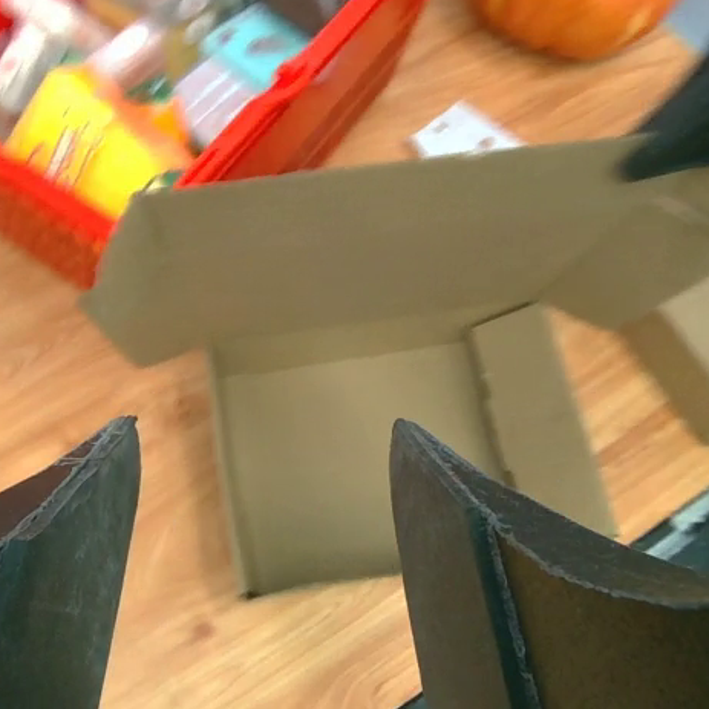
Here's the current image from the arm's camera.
lateral gap to the box seen at x=360, y=282 (inches; use signs: + is right):
2.2
gripper advance to level with the box seen at x=360, y=282 (inches):
8.0
